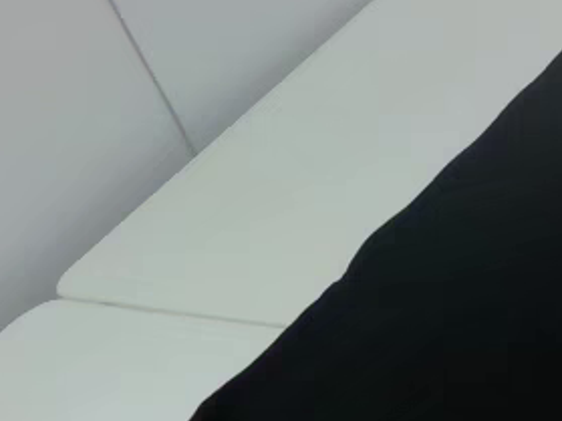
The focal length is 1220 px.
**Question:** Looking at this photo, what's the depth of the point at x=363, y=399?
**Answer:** I'd say 21.2 in.

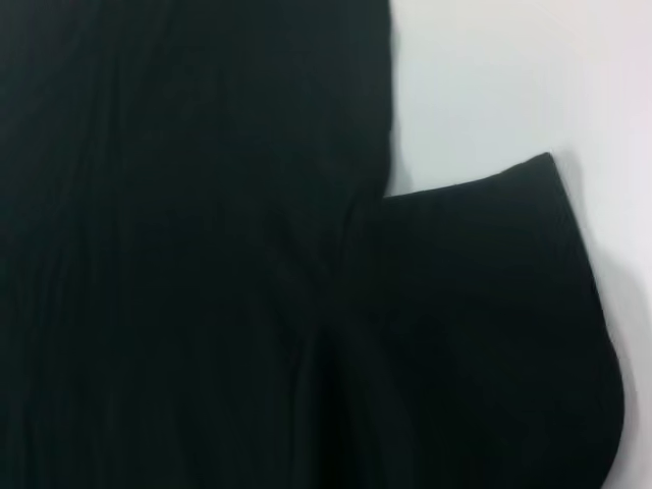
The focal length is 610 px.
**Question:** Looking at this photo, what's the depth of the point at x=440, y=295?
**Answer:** I'd say 9.5 in.

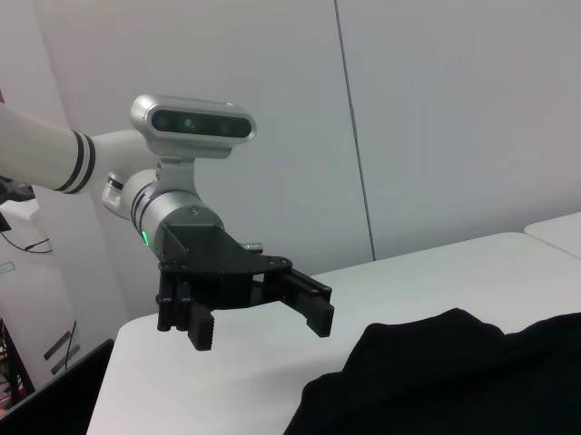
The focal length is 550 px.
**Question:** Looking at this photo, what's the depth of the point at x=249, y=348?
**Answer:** I'd say 24.6 in.

